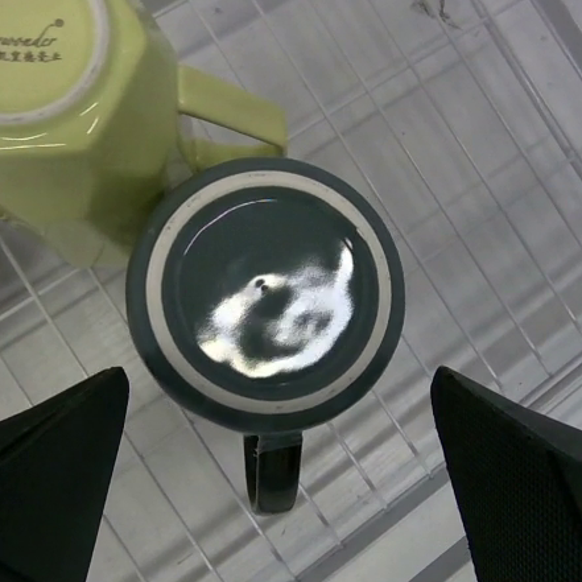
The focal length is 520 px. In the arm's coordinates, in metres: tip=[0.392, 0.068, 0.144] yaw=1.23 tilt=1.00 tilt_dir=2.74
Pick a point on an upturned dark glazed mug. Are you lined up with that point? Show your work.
Upturned dark glazed mug: at (265, 284)
Going straight down, the gripper lands at: (277, 374)
Gap right in the image ≈ -0.004 m
Gap up in the image ≈ 0.025 m
Image right, in the arm's axes = (cos(yaw), sin(yaw)) = (cos(1.23), sin(1.23)) = (0.334, 0.942)
Image up, in the arm's axes = (-sin(yaw), cos(yaw)) = (-0.942, 0.334)
Move = gap right × image right + gap up × image up = -0.004 × (0.334, 0.942) + 0.025 × (-0.942, 0.334) = (-0.025, 0.005) m
New position = tip + move = (0.392, 0.068) + (-0.025, 0.005) = (0.367, 0.073) m
Length of the move = √((-0.025)² + 0.005²) = 0.025 m
Lined up (within 0.02 m)? 0.025 ≥ 0.02, so no
